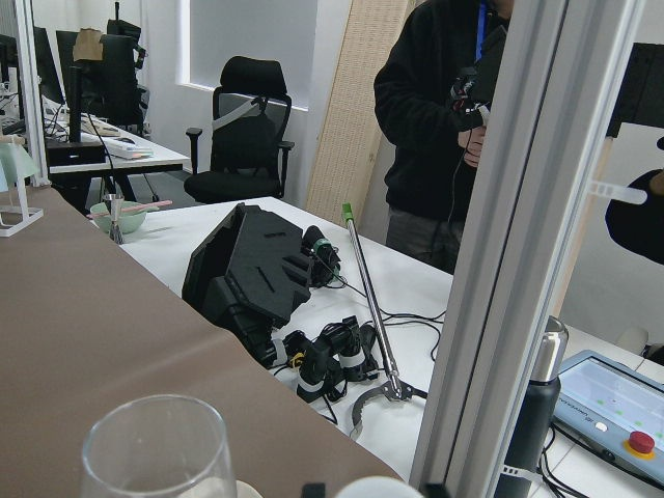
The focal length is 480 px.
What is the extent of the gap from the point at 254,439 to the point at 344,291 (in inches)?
22.83

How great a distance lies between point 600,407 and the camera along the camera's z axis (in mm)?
721

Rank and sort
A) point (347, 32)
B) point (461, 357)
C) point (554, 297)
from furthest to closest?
point (347, 32) → point (461, 357) → point (554, 297)

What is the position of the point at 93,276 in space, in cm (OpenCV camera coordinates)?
(-39.0, 4.7, 78.1)

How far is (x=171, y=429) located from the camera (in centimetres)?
24.9

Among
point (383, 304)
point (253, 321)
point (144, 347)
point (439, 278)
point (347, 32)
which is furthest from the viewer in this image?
point (347, 32)

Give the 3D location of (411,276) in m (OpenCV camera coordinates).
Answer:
(0.191, 0.071, 1.175)

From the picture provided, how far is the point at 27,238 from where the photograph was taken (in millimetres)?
893

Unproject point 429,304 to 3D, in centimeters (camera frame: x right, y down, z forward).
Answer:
(20.9, 12.5, 104.9)

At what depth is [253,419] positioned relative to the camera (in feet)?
1.697

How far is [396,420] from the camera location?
0.689m

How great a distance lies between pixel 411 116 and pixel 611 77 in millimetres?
965

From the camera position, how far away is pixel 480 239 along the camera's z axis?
0.319 m

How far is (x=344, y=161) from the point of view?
2673mm

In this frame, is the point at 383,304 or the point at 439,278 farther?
the point at 439,278

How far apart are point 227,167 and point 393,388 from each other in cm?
262.5

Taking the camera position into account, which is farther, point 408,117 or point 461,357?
point 408,117

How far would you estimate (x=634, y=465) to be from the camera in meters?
0.623

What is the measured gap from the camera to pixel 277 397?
55.3 centimetres

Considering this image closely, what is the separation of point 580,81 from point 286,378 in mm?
606

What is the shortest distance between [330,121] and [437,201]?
5.087 ft

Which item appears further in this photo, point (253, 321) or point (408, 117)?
point (408, 117)

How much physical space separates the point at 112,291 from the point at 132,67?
1.381 metres
